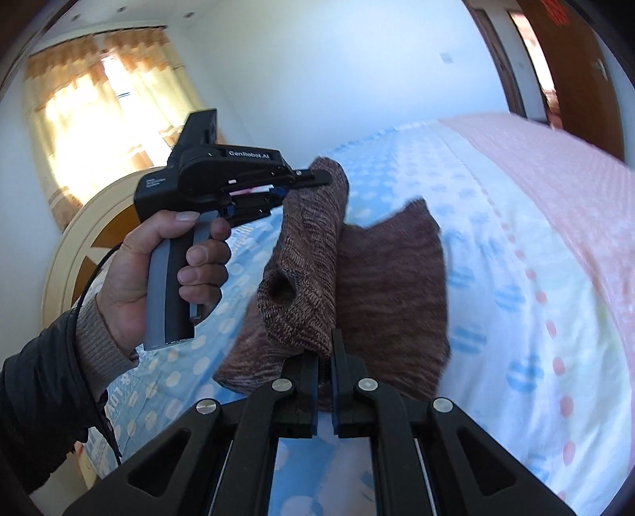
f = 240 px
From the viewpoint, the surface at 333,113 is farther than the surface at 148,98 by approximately 58.4cm.
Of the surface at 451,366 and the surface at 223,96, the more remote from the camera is the surface at 223,96.
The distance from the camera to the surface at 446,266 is 19.4cm.
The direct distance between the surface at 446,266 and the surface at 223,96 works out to 225.7cm.
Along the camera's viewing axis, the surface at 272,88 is 150.9cm out.
